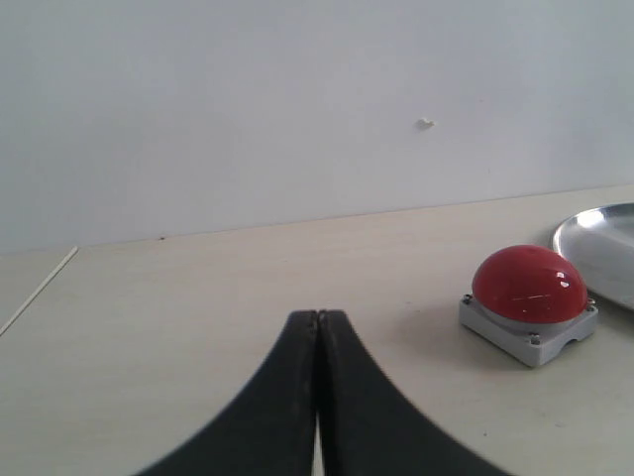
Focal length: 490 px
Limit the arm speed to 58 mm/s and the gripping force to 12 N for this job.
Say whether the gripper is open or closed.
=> It looks closed.
Distance of point (x=299, y=162) from the lens? I need it in centimetres.
=> 66.8 cm
What's nearer the camera in this picture, the red button at (x=527, y=288) or point (x=211, y=451)?
=> point (x=211, y=451)
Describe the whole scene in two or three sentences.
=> A light wood-toned tabletop stands in front of a plain pale wall. On the right side sit a large red dome-shaped button on a light grey base and, behind it, a shiny metal dish cut off by the edge of the photo. The dark gripper reaches in from the bottom centre, and most of the table is bare.
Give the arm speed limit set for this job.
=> 58 mm/s
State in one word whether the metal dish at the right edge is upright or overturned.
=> Upright
